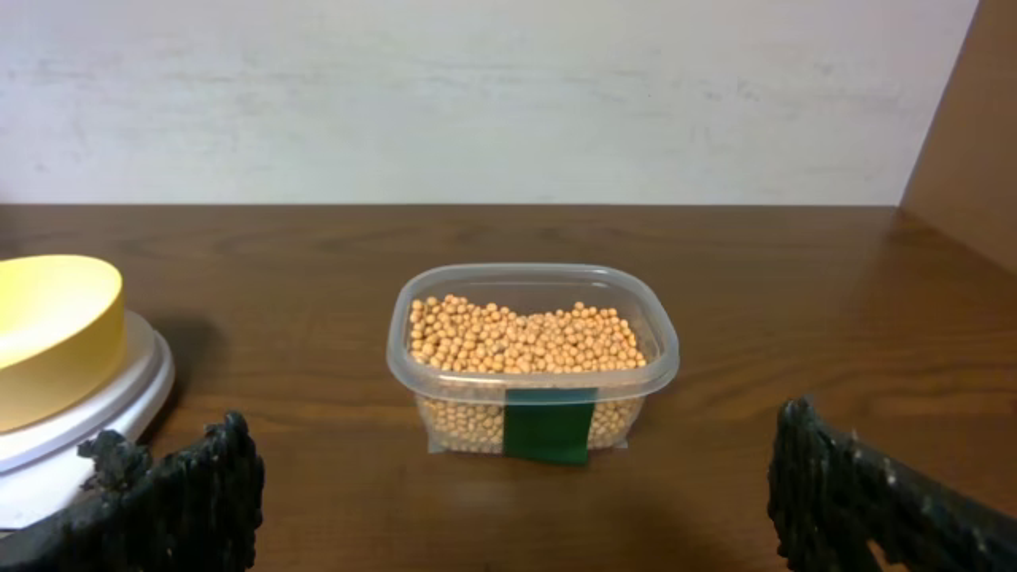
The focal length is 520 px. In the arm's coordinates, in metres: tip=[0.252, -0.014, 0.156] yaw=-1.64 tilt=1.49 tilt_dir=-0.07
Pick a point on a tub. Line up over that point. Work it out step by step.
Tub: pixel (533, 358)
Where the gripper would land: below the image
Offset right in the image ≈ 0.016 m
Offset up in the image ≈ 0.172 m
Image right, in the arm's axes = (cos(yaw), sin(yaw)) = (cos(-1.64), sin(-1.64)) = (-0.069, -0.998)
Image up, in the arm's axes = (-sin(yaw), cos(yaw)) = (0.998, -0.069)
Move = offset right × image right + offset up × image up = 0.016 × (-0.069, -0.998) + 0.172 × (0.998, -0.069) = (0.171, -0.028) m
New position = tip + move = (0.252, -0.014) + (0.171, -0.028) = (0.423, -0.042) m
Distance to move = √(0.171² + (-0.028)²) = 0.173 m
Already lined up (within 0.02 m)? 0.173 ≥ 0.02, so no
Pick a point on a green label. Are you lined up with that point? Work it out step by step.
Green label: pixel (549, 428)
Where the gripper would land: below the image
Offset right in the image ≈ 0.024 m
Offset up in the image ≈ 0.136 m
Image right, in the arm's axes = (cos(yaw), sin(yaw)) = (cos(-1.64), sin(-1.64)) = (-0.069, -0.998)
Image up, in the arm's axes = (-sin(yaw), cos(yaw)) = (0.998, -0.069)
Move = offset right × image right + offset up × image up = 0.024 × (-0.069, -0.998) + 0.136 × (0.998, -0.069) = (0.134, -0.033) m
New position = tip + move = (0.252, -0.014) + (0.134, -0.033) = (0.386, -0.047) m
Distance to move = √(0.134² + (-0.033)²) = 0.138 m
Lined up (within 0.02 m)? 0.138 ≥ 0.02, so no
